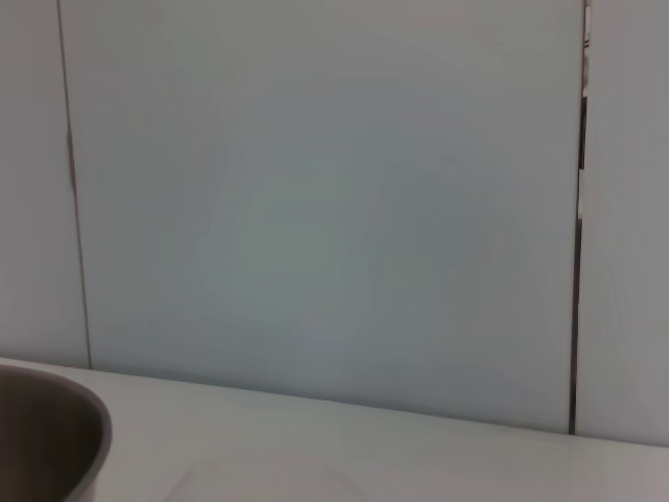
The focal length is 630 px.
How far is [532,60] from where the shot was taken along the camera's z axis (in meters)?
0.404

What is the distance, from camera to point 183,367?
0.547 m

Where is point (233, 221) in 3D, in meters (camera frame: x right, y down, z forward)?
(-0.086, -0.025, 0.501)

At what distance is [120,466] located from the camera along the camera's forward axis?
1.268 feet

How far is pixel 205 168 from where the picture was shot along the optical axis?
50.1 cm

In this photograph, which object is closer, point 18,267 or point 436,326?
point 436,326

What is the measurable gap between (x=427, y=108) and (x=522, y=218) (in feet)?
0.322

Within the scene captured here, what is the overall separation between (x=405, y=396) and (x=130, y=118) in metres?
0.312

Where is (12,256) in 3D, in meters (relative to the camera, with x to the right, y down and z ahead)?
(-0.307, 0.004, 0.596)

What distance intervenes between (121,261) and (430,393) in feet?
0.931

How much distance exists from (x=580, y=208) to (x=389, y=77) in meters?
0.155

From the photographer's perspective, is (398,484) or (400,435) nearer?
(398,484)

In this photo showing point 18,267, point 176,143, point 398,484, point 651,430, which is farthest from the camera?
point 18,267

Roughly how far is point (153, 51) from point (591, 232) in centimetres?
35.2

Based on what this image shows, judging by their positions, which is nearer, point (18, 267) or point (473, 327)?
point (473, 327)

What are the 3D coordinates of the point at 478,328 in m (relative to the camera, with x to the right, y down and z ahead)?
(0.097, 0.054, 0.449)

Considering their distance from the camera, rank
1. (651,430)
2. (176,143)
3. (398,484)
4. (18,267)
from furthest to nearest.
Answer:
(18,267)
(176,143)
(651,430)
(398,484)

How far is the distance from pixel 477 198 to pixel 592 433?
0.588ft

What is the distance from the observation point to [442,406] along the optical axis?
0.470m

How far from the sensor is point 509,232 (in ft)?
1.409

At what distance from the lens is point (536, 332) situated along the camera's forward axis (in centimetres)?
43.6

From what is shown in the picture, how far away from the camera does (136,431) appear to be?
43.7 cm

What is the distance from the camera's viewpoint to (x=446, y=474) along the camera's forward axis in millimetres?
381
